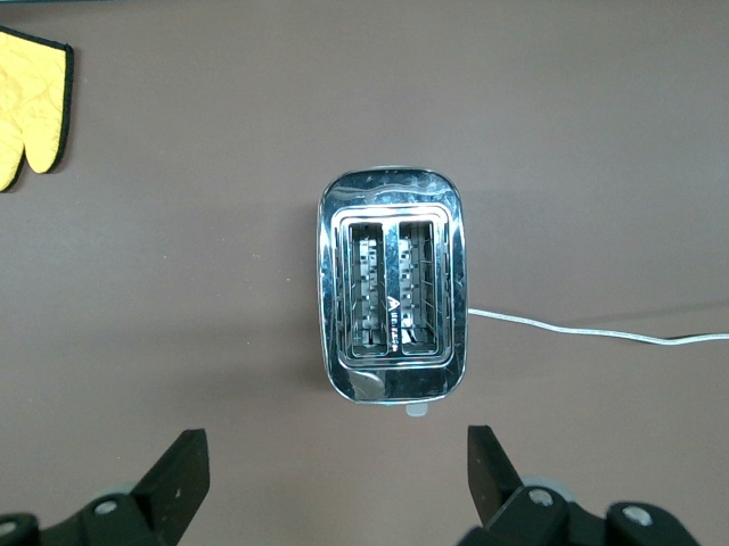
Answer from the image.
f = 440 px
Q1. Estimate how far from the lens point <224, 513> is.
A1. 65.6cm.

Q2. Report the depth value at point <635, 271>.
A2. 63.6cm.

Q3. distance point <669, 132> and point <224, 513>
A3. 85.8cm.

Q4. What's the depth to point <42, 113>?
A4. 61.4cm.

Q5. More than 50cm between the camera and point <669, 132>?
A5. Yes.

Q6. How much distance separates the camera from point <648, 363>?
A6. 64.2cm.

